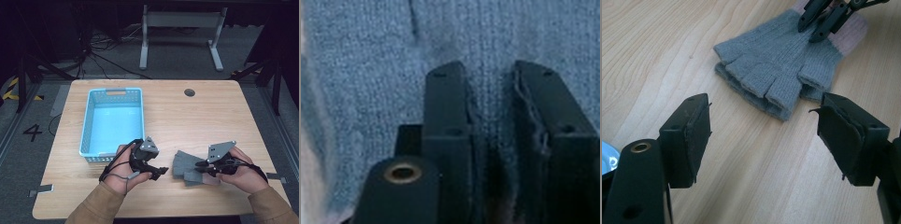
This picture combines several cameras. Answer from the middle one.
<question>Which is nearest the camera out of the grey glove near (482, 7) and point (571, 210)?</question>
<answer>point (571, 210)</answer>
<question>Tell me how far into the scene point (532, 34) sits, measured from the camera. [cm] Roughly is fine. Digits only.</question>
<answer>12</answer>
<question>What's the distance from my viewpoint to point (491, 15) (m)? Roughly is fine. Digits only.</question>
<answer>0.11</answer>
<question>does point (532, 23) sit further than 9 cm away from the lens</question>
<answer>Yes.</answer>
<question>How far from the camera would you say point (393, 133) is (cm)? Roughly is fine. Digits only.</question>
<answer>10</answer>
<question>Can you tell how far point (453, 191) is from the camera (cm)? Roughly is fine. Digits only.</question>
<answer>8</answer>
